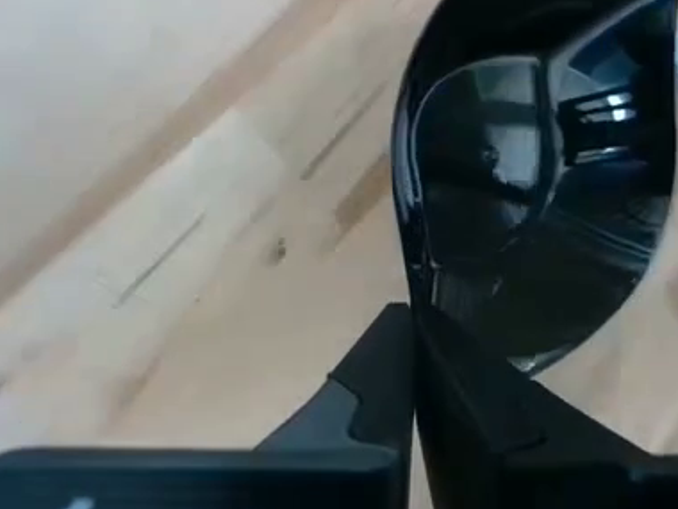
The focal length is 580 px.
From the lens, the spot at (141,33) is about 124 millimeters away.
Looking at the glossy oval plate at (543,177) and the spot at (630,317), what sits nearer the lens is the glossy oval plate at (543,177).
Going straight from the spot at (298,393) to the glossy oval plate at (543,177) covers 77 millimeters.
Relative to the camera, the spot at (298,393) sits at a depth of 141 millimeters.
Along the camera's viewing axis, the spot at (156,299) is 129 millimeters out.
